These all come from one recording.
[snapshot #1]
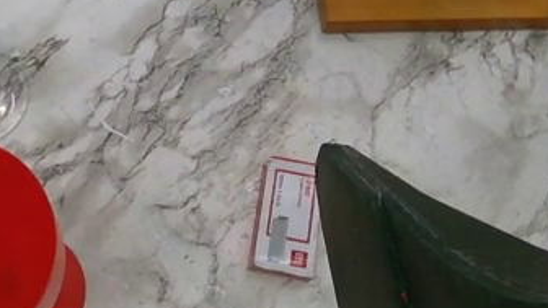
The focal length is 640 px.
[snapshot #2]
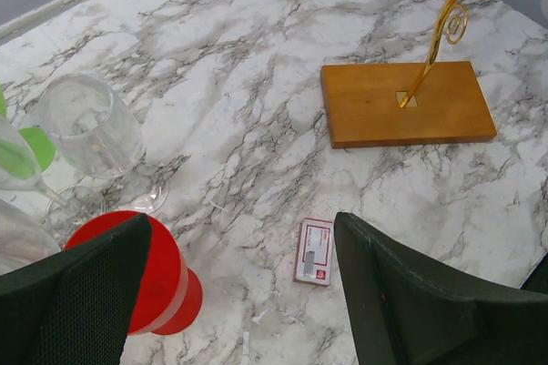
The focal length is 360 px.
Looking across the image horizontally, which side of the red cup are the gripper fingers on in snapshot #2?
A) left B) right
B
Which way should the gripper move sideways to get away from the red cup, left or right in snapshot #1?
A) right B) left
A
